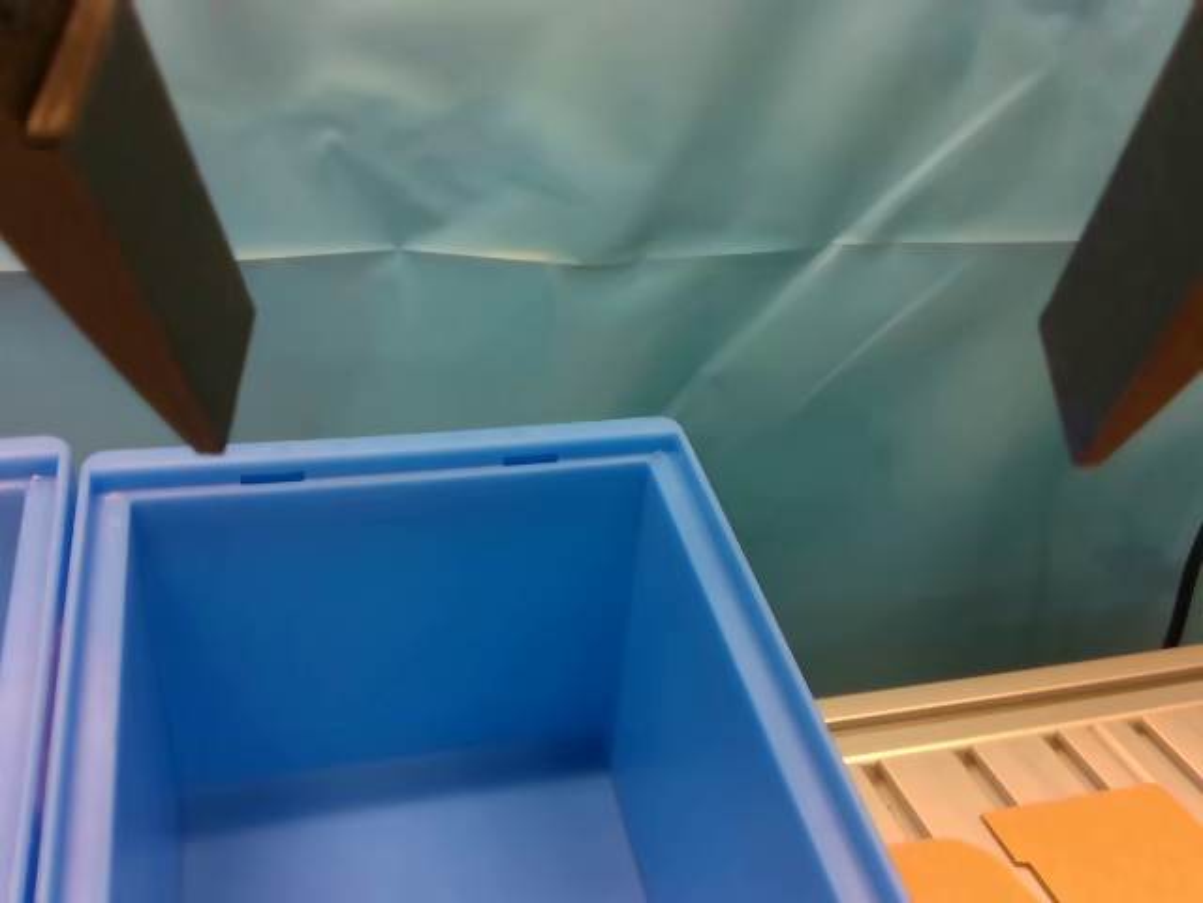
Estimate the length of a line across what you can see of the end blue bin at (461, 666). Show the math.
Actual size: about 15.1 cm
Opposite edges: (62, 661), (792, 661)
Size in pixels = 792 - 62 = 730 px
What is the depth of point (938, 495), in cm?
57.4
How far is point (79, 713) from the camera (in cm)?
22.9
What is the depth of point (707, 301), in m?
0.490
